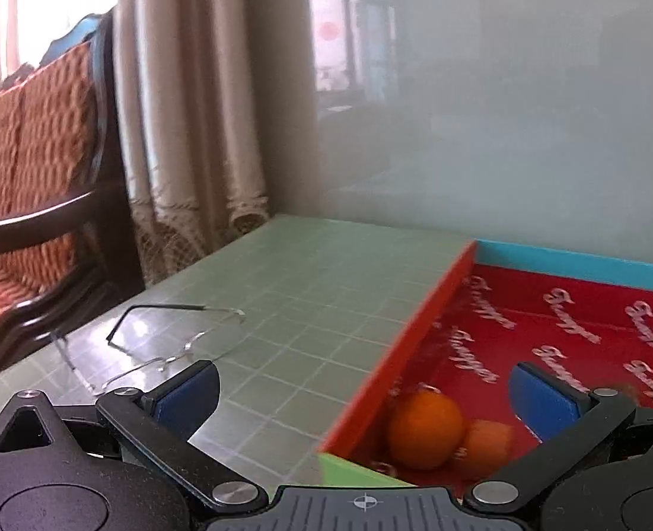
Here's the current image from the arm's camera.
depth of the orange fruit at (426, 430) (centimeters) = 19.9
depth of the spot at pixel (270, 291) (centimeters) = 42.6
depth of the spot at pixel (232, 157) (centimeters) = 63.6
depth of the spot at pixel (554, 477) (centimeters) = 6.1
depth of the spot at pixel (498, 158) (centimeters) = 50.3
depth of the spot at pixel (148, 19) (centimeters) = 52.4
